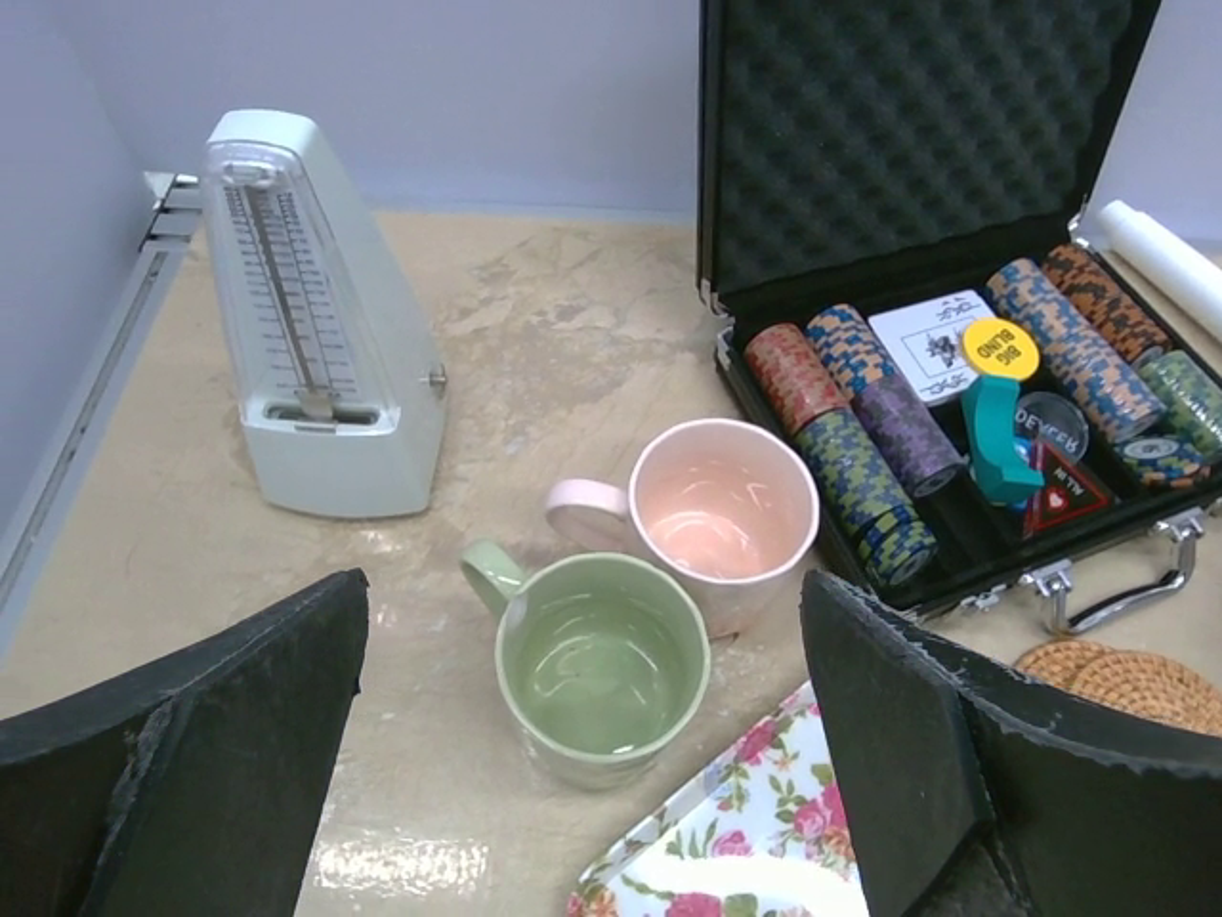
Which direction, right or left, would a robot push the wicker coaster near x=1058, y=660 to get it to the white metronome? left
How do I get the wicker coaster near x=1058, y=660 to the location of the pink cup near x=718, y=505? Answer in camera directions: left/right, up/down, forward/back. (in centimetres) left 18.2 cm, up 8.3 cm, forward 1.6 cm
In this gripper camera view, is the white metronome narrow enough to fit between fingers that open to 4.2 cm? no
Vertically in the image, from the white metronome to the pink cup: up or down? down
